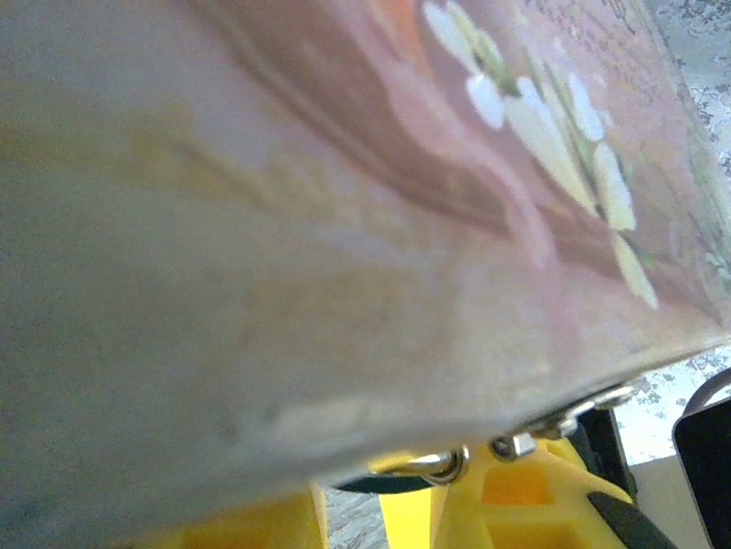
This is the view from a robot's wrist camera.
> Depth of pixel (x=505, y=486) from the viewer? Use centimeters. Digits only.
6.6
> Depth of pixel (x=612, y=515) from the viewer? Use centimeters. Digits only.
5.7
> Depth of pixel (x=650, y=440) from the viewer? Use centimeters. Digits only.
54.3
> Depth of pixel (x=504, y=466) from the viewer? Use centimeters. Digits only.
7.0
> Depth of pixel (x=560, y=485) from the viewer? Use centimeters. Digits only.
6.4
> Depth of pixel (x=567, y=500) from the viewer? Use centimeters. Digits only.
6.0
